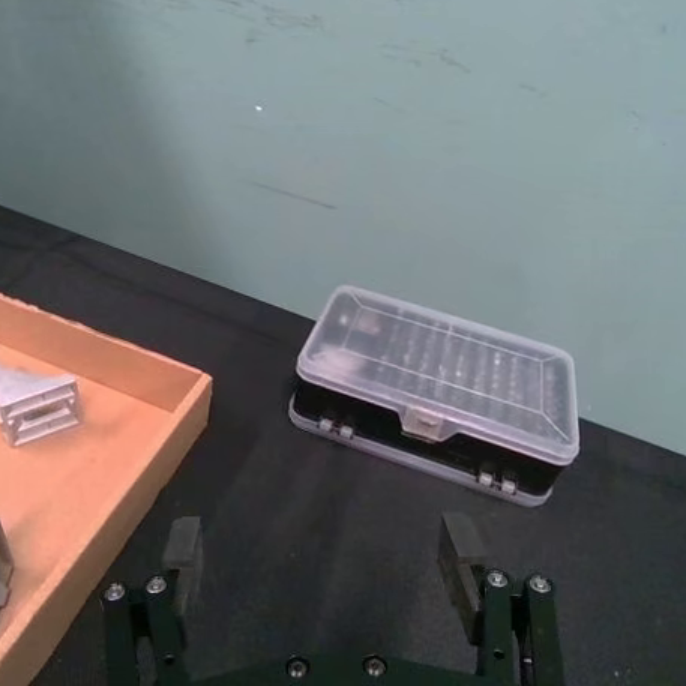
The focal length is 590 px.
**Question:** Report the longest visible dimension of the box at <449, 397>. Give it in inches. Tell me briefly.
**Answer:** About 6.1 inches.

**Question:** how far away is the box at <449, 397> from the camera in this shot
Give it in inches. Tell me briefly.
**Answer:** Approximately 12.7 inches.

